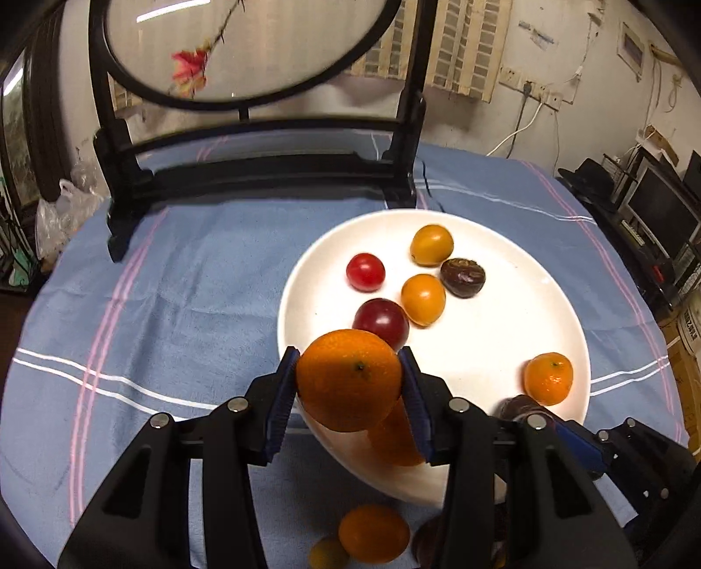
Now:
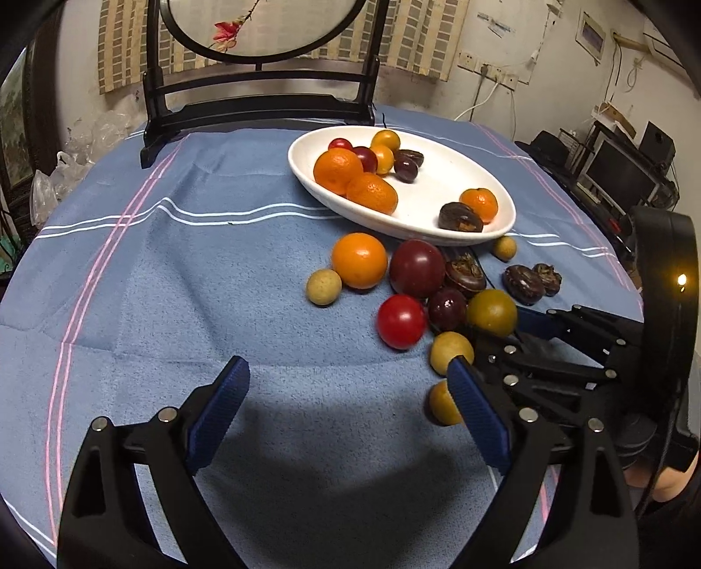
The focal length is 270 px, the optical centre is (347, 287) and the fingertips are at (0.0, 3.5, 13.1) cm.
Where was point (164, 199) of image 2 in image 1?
[123, 378]
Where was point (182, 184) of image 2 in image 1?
[145, 338]
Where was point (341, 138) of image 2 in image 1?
[366, 255]
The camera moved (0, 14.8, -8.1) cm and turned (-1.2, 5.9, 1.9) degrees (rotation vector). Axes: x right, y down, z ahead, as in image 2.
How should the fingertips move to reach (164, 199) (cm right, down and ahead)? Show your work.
Match in image 1: (123, 378)
Lens distortion: too large to triangulate
Depth ≈ 19.8 cm
Right of the camera ≈ -16.9 cm
Down from the camera ≈ -8.1 cm
From the fingertips = (right, down, depth) - fingertips = (-16.9, -8.1, 19.8) - (0.0, 3.5, 13.1) = (-16.9, -11.6, 6.7) cm
Between the fingers? no
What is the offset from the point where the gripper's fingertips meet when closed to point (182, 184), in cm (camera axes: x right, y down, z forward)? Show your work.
Match in image 1: (145, 338)
Lens distortion: too large to triangulate
Depth ≈ 22.7 cm
Right of the camera ≈ -17.1 cm
Down from the camera ≈ -10.7 cm
From the fingertips = (right, down, depth) - fingertips = (-17.1, -10.7, 22.7) - (0.0, 3.5, 13.1) = (-17.1, -14.2, 9.6) cm
Between the fingers? no
